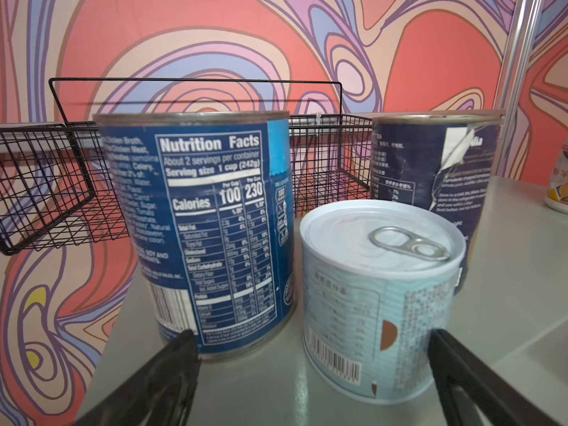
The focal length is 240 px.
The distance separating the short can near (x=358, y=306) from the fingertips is 2.4 cm.
